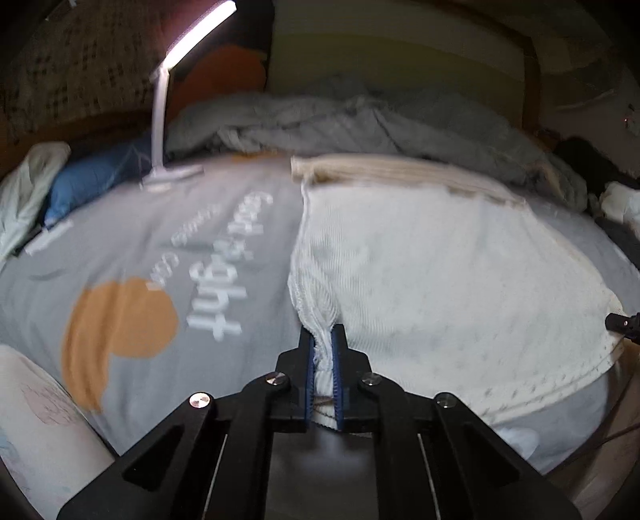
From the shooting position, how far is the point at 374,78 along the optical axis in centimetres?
88.6

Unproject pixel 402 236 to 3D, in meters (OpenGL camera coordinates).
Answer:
(0.078, 0.029, -0.220)

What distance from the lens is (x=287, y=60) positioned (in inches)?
33.67

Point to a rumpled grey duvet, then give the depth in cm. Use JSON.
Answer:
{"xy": [360, 120], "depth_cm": 61.3}

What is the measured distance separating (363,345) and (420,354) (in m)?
0.034

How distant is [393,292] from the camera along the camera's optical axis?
0.164 metres

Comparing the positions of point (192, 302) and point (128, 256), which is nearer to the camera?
point (192, 302)

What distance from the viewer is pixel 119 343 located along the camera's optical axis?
115mm

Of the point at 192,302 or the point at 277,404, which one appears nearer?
the point at 277,404

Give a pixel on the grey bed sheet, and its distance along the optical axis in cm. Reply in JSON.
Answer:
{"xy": [139, 240], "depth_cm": 21.6}

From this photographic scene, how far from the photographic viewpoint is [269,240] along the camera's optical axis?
219 millimetres

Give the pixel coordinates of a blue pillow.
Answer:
(88, 183)

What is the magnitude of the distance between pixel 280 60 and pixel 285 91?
0.182m

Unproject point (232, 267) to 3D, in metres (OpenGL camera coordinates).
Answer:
(-0.068, 0.000, -0.184)

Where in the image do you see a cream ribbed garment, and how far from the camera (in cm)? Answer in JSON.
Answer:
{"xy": [439, 280], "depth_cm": 17.4}

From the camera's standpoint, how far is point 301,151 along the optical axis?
0.634 m

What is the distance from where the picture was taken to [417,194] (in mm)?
316

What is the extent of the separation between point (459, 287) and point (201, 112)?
82.0cm

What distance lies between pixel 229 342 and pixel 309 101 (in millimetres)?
784

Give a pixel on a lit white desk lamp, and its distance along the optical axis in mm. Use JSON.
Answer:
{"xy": [159, 128], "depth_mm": 374}

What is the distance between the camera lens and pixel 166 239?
21.6 centimetres
